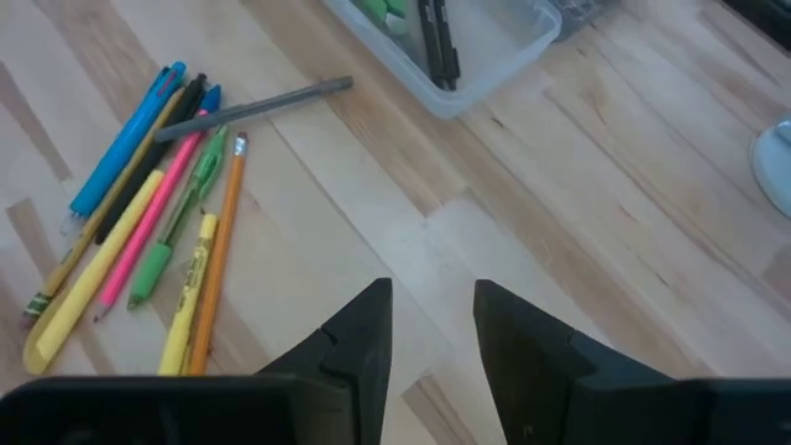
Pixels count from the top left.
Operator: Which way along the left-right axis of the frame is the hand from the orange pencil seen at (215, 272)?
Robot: Right.
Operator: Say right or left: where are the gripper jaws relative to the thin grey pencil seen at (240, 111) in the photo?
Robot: Right.
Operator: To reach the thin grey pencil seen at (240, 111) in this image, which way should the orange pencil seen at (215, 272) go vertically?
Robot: Up.
